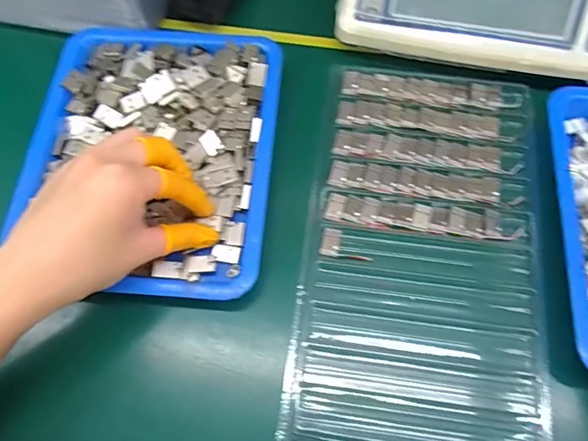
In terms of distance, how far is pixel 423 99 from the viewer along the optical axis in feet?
1.20

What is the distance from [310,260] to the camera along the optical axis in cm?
31.8

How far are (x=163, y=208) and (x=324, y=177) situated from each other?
4.76 inches

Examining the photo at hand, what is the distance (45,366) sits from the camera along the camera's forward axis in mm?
313

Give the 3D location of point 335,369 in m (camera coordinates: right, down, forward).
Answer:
(0.027, 0.097, 0.293)

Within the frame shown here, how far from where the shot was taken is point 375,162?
345mm

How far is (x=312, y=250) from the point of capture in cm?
32.0

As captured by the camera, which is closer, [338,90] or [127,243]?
[127,243]

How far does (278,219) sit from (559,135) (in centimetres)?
21.6

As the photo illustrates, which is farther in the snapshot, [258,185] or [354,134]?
[354,134]

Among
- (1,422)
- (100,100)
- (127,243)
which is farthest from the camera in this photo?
(100,100)

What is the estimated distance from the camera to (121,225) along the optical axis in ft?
0.84

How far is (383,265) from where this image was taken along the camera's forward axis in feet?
1.03

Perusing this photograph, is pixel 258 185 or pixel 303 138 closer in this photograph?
pixel 258 185

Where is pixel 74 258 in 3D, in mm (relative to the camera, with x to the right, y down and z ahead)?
(-117, 20, 243)

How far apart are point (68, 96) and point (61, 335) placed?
0.18m

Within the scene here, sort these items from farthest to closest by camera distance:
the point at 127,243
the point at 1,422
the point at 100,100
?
the point at 100,100, the point at 1,422, the point at 127,243

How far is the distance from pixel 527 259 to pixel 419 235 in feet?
0.25

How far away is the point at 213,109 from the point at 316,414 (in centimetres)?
22.6

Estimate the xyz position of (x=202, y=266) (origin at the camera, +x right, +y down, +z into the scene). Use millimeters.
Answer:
(-63, 32, 311)

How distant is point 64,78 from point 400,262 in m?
0.29

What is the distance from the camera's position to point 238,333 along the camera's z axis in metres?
0.31

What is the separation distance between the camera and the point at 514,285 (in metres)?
0.30
